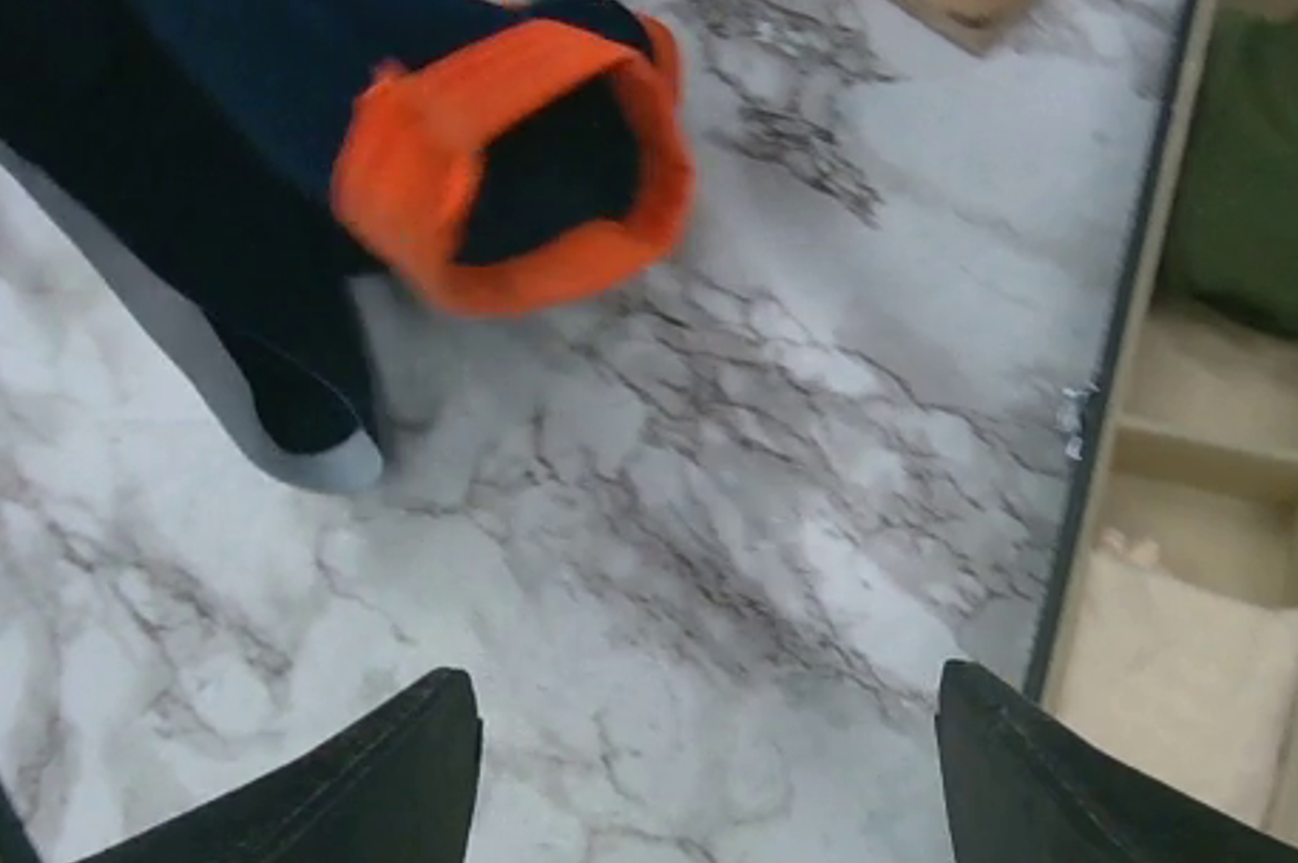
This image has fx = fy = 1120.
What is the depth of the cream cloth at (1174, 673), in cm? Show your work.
Physical size ~ 5.6 cm
Opposite edges: (1076, 630), (1287, 722)
Apparent size = sqrt((1287 - 1076)**2 + (722 - 630)**2) = 230 px
Depth = focal length * physical size / apparent size = 1120 * 5.6 / 230 = 27.3 cm
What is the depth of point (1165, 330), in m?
0.354
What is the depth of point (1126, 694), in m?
0.290
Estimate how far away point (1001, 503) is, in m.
0.358
